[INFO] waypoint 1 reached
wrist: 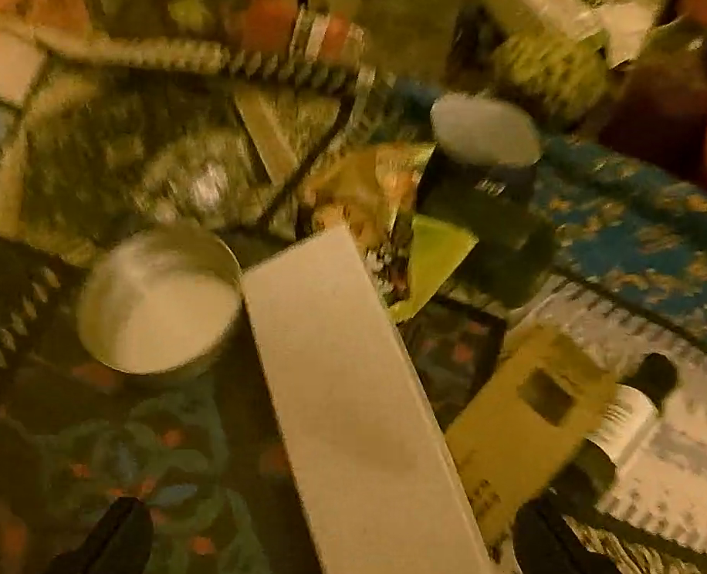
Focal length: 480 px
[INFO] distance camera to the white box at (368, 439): 14.8 centimeters
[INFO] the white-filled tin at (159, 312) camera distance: 19.4 centimeters
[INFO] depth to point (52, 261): 21.4 centimeters
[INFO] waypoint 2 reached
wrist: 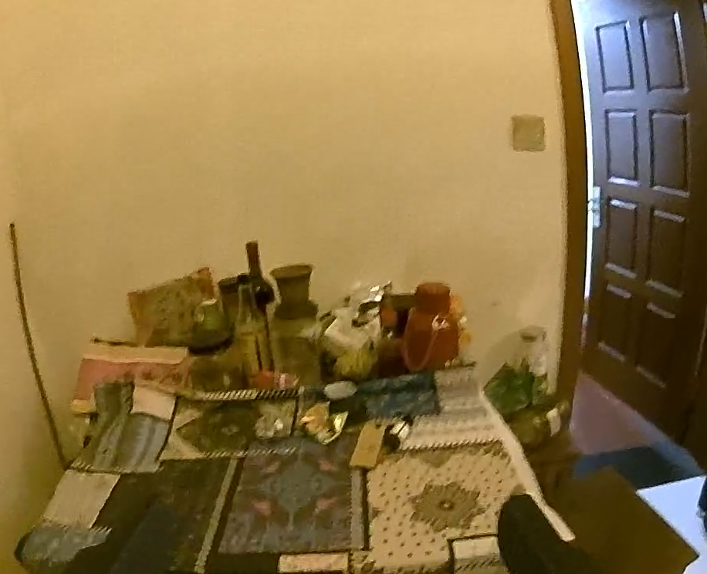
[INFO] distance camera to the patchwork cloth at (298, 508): 58.7 centimeters
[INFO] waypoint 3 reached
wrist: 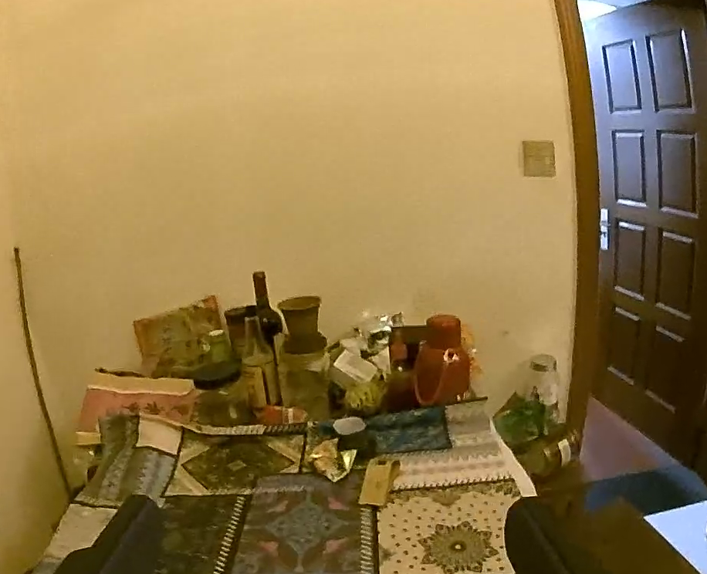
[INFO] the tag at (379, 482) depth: 66.1 centimeters
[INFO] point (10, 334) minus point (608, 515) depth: 19.0 centimeters
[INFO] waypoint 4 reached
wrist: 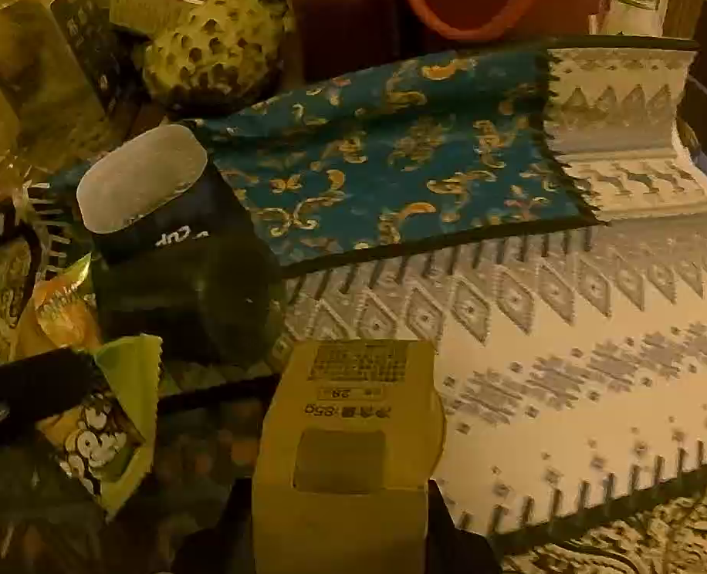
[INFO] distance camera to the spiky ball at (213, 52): 21.0 centimeters
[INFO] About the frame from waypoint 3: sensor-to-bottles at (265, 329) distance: 97.1 centimeters
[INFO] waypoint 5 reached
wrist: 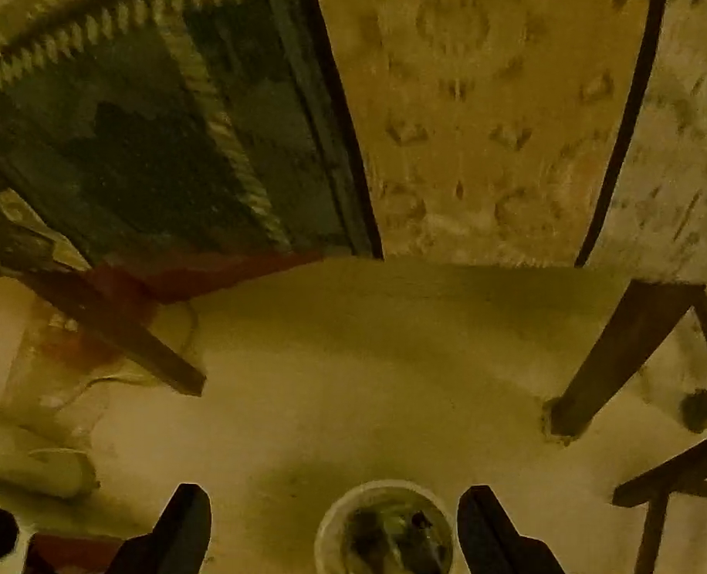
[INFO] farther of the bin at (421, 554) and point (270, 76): the bin at (421, 554)
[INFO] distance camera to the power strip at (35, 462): 65.4 centimeters
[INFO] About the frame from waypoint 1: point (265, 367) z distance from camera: 16.9 centimeters
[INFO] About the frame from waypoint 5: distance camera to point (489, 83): 18.5 centimeters
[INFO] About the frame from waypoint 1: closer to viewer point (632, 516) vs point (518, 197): point (632, 516)
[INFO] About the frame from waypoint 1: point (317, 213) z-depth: 22.4 centimeters
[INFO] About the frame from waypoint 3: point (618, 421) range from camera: 200.6 centimeters
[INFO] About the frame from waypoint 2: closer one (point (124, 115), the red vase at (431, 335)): the red vase at (431, 335)
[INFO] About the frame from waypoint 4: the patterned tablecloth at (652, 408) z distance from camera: 14.0 centimeters
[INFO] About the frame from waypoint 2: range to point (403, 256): 116.2 centimeters
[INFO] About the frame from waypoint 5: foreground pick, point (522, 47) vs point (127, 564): point (127, 564)
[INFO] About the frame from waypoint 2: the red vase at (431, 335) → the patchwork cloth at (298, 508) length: 39.4 centimeters
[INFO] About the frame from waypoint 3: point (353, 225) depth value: 110.8 centimeters
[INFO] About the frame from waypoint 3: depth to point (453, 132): 105.8 centimeters
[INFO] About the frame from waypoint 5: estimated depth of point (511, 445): 69.8 centimeters
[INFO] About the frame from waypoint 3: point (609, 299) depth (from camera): 208.9 centimeters
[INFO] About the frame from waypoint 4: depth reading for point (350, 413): 10.4 centimeters
